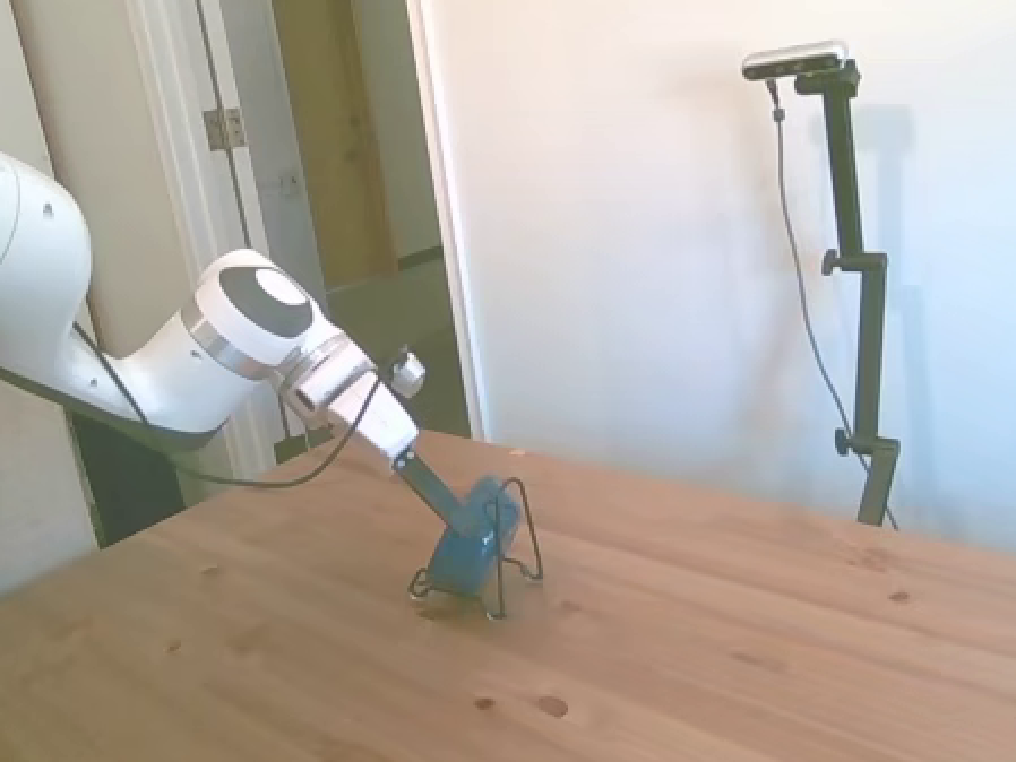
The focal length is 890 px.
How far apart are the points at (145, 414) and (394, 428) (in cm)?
20.5
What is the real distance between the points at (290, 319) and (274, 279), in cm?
4.9
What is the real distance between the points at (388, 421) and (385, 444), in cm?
1.9
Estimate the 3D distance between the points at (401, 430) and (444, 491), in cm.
10.6
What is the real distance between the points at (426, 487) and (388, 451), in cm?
8.9
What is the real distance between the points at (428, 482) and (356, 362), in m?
0.138
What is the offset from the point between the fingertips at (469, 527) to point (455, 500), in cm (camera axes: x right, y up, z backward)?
-1.3, 2.7, 0.7
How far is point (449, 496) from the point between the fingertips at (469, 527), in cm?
3.8
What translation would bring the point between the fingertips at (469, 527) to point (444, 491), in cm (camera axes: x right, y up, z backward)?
-2.3, 3.6, 0.9
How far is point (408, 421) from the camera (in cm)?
76.4
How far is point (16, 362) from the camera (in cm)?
61.2
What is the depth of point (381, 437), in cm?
75.7
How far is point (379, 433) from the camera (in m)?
0.758
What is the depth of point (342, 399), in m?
0.770
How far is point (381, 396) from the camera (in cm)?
76.9
